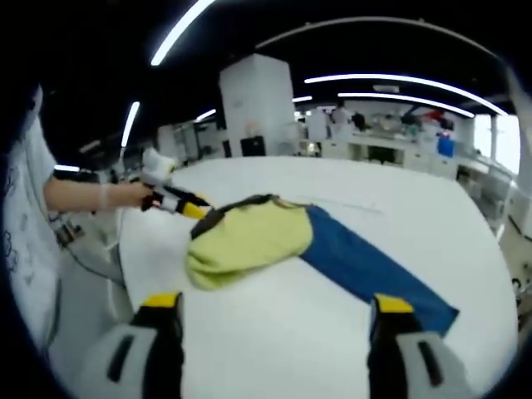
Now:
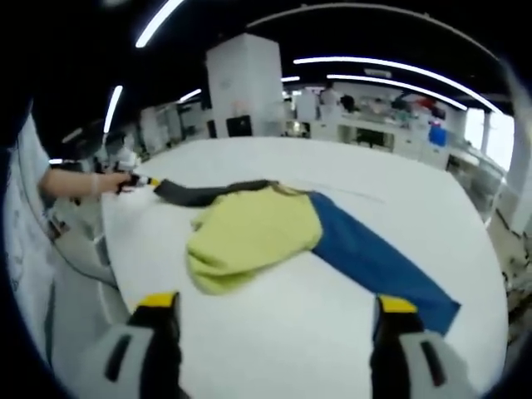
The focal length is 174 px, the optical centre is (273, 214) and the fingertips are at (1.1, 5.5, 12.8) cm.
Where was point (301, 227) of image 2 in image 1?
[293, 235]
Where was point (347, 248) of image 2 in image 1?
[335, 254]
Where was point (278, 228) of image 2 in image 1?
[271, 236]
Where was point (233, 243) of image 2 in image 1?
[229, 247]
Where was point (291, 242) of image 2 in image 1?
[280, 248]
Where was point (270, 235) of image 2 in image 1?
[263, 242]
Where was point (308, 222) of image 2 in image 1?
[300, 231]
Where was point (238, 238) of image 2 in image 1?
[233, 243]
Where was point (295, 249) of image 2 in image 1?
[284, 255]
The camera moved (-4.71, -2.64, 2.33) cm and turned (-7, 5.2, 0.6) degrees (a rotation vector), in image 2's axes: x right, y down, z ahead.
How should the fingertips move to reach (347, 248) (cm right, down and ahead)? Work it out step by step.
Match in image 1: (335, 254)
Lens distortion: small
Corrected for the turn = (335, 254) rotated by (7, -5.2, -0.6) degrees = (317, 231)
Disparity in x = 317 − 347 = -30 px
Pixels from centre = 317 − 273 = 44 px
Depth = (focal length × move right − pixels from centre × move ahead) ÷ disparity = (174 × (-4.71) − 44 × 2.33) ÷ (-30) = (-819.54 − 102.52) ÷ (-30) = -922.06 ÷ (-30) = 30.7 cm
Right of the camera ≈ 14.0 cm
Down from the camera ≈ 6.5 cm
From the fingertips = (right, down, depth) − fingertips = (14.0, 6.5, 30.7) − (1.1, 5.5, 12.8) = (12.9, 1.0, 17.9) cm
Between the fingers? no
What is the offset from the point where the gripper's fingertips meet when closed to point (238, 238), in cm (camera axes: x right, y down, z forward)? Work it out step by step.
Match in image 1: (233, 243)
Lens distortion: small
Corrected for the turn = (233, 243) rotated by (7, -5.2, -0.6) degrees = (217, 222)
Disparity in x = 217 − 238 = -21 px
Pixels from centre = 217 − 273 = -56 px
Depth = (focal length × move right − pixels from centre × move ahead) ÷ disparity = (174 × (-4.71) − (-56) × 2.33) ÷ (-21) = (-819.54 − (-130.48)) ÷ (-21) = -689.06 ÷ (-21) = 32.8 cm
Right of the camera ≈ -6.9 cm
Down from the camera ≈ 4.8 cm
From the fingertips = (right, down, depth) − fingertips = (-6.9, 4.8, 32.8) − (1.1, 5.5, 12.8) = (-8.0, -0.7, 20.0) cm
Between the fingers? no
